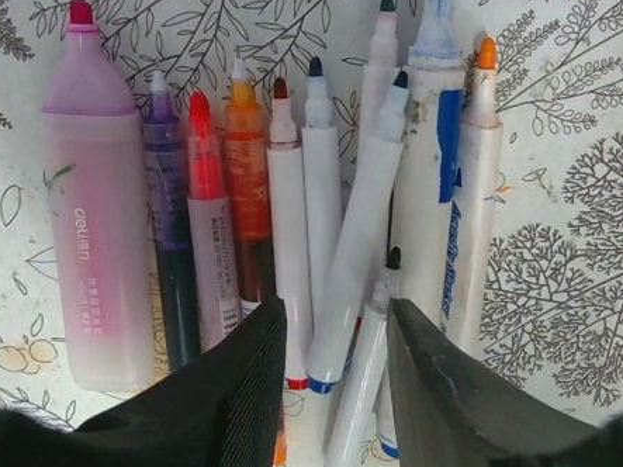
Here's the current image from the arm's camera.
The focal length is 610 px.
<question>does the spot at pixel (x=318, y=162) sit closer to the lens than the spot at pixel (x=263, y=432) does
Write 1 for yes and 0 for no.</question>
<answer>0</answer>
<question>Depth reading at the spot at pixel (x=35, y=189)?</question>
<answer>6.5 in</answer>
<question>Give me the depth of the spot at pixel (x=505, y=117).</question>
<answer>6.0 in</answer>
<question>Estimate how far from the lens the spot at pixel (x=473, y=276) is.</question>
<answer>6.3 in</answer>
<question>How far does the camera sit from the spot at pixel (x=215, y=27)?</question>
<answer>5.8 in</answer>
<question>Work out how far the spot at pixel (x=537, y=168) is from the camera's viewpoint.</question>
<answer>6.2 in</answer>
